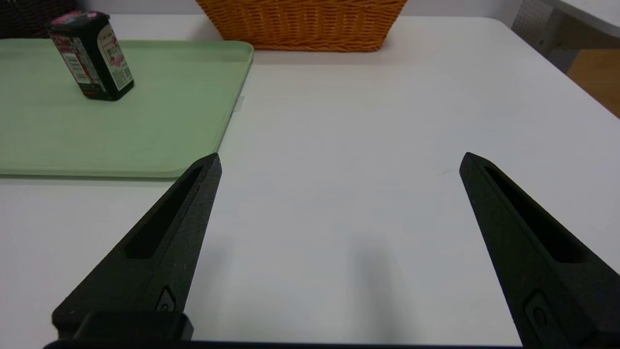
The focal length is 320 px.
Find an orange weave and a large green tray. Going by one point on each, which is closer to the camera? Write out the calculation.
Orange weave: pixel (345, 25), depth ≈ 40.8 cm
Large green tray: pixel (138, 136), depth ≈ 29.9 cm
Compare the depths: 29.9 < 40.8
Answer: large green tray
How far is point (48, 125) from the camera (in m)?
0.312
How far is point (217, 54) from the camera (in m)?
0.432
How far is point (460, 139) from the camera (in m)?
0.301
